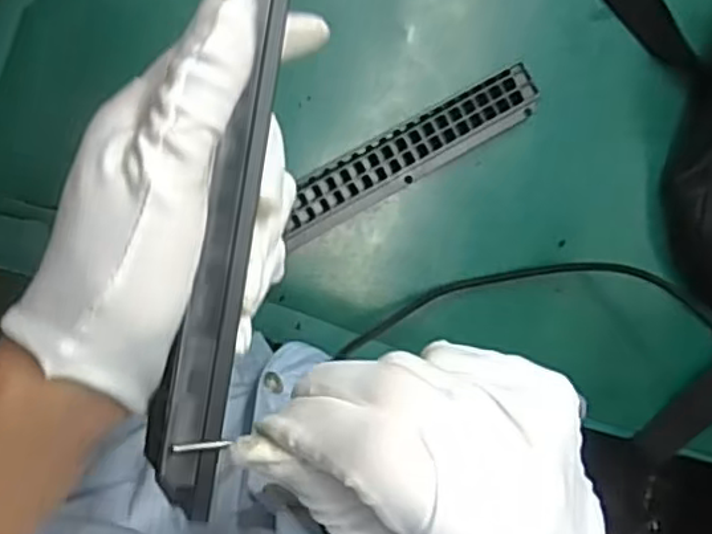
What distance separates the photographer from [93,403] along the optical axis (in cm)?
24.5

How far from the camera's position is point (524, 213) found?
0.59 metres

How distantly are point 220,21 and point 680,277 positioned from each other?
446 mm

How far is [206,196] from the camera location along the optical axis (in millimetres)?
237

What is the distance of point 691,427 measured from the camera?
1.929ft

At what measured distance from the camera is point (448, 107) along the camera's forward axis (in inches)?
21.90

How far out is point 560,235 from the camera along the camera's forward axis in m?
0.58

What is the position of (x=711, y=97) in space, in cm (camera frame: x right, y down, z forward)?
(24.7, -12.0, 54.8)

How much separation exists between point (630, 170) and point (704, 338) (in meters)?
0.13

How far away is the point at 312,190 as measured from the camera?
1.765 ft

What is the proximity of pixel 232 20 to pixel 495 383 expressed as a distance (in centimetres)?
13.9

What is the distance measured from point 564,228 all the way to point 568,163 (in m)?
0.05

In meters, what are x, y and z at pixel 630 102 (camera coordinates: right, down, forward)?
(0.200, -0.122, 0.577)

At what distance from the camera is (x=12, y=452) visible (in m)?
0.24

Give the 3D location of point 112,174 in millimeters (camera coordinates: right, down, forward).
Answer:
(-71, -28, 231)

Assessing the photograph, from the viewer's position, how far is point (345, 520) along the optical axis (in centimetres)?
24.9
